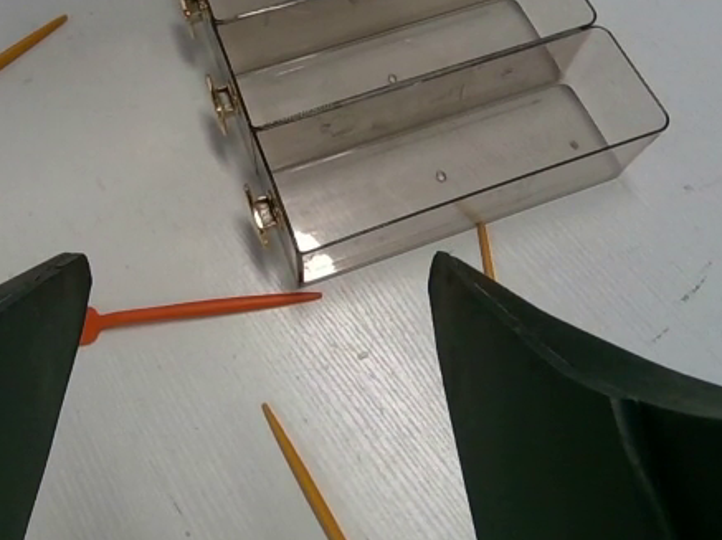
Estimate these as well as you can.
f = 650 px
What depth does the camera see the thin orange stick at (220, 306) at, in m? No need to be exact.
0.38
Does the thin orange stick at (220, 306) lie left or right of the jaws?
left
